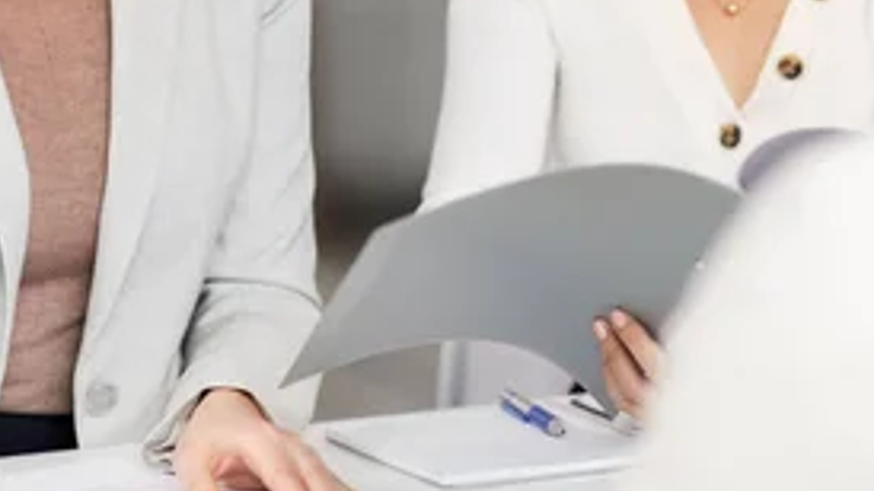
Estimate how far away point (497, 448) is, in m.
2.193
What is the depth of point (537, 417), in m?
2.238
